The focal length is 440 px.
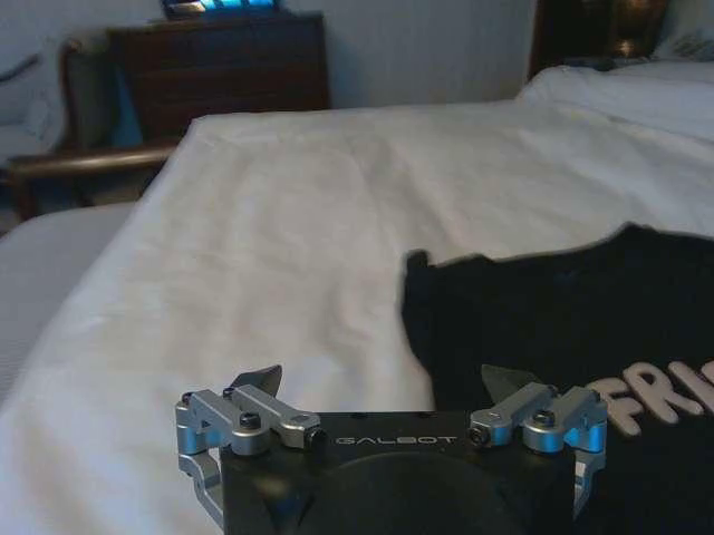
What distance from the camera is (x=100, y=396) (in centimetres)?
36.8

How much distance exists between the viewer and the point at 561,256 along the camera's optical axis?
499 millimetres

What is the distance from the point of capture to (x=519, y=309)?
43.3 cm

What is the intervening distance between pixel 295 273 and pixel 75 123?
2342 millimetres

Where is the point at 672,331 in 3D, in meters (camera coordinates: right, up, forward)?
(0.284, -0.053, 0.395)

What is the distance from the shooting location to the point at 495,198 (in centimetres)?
67.1

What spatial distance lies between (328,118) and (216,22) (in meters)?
1.609

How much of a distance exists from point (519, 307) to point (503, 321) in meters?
0.033

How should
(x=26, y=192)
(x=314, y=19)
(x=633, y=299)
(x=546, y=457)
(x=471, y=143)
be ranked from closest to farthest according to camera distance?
1. (x=546, y=457)
2. (x=633, y=299)
3. (x=471, y=143)
4. (x=26, y=192)
5. (x=314, y=19)

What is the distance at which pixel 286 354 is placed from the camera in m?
0.396

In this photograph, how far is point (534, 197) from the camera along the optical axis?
664 millimetres

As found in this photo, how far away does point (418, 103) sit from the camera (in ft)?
10.478

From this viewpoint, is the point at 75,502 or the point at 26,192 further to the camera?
the point at 26,192

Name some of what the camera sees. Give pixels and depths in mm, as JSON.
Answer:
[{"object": "shirt", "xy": [558, 323], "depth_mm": 413}]

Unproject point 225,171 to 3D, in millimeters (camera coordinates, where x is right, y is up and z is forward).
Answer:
(-269, 209, 893)

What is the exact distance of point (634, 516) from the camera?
0.263 m

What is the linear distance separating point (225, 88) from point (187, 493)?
102.00 inches

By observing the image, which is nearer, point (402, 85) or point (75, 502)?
point (75, 502)
